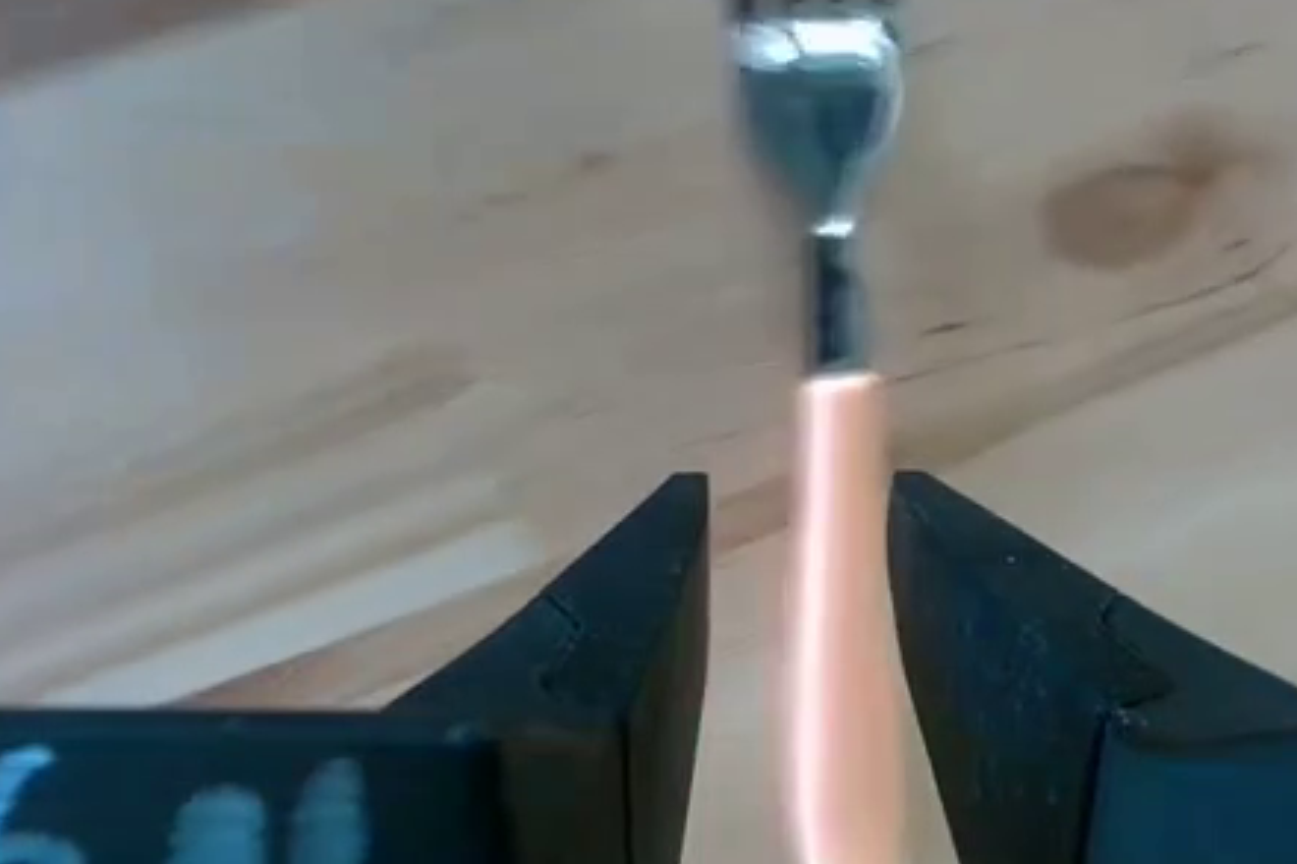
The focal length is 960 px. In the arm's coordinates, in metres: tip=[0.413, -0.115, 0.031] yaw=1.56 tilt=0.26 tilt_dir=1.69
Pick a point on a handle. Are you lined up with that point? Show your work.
Handle: pixel (826, 523)
Where the gripper would land: (721, 395)
Gap right in the image ≈ 0.017 m
Gap up in the image ≈ -0.023 m
Image right, in the arm's axes = (cos(yaw), sin(yaw)) = (cos(1.56), sin(1.56)) = (0.011, 1.000)
Image up, in the arm's axes = (-sin(yaw), cos(yaw)) = (-1.000, 0.011)
Move = gap right × image right + gap up × image up = 0.017 × (0.011, 1.000) + (-0.023) × (-1.000, 0.011) = (0.023, 0.017) m
Target = tip + move = (0.413, -0.115) + (0.023, 0.017) = (0.436, -0.098) m
Distance to move = √(0.023² + 0.017²) = 0.029 m
Lined up (within 0.02 m)? 0.029 ≥ 0.02, so no
